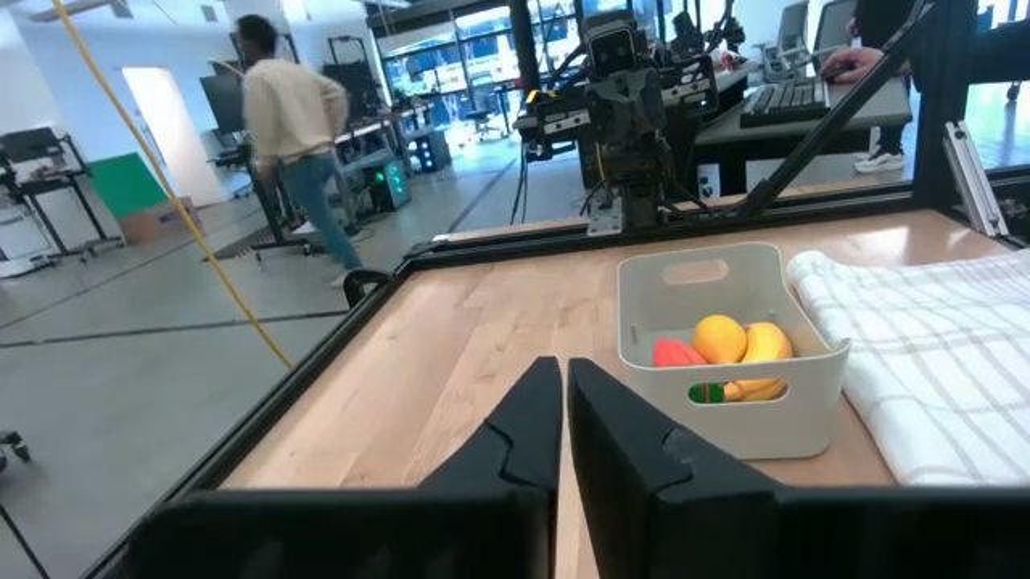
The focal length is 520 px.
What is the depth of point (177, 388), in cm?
255.6
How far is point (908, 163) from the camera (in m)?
0.782
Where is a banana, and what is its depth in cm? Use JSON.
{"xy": [770, 346], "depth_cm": 40.0}
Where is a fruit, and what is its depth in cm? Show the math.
Position in the image: (720, 338)
Edges: (694, 339), (745, 339)
Apparent size = 745 - 694 = 51 px
Physical size ~ 3.9 cm
Depth = focal length * physical size / apparent size = 520 * 3.9 / 51 = 39.8 cm
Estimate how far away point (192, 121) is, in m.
5.219
